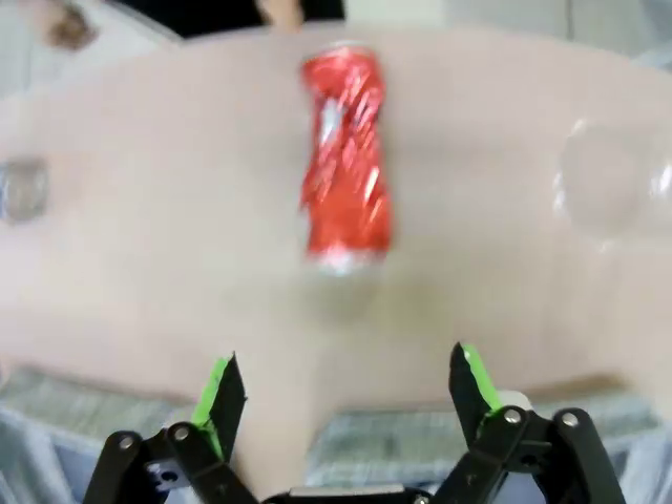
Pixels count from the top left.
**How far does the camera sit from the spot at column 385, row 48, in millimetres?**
238 mm

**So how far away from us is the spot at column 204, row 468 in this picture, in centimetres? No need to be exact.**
8 cm

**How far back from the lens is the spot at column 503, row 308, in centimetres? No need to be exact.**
25 cm

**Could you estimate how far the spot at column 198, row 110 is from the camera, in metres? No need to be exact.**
0.26 m

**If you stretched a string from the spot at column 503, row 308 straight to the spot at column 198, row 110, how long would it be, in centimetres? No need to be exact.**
27 cm

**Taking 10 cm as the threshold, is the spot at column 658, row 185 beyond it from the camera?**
yes

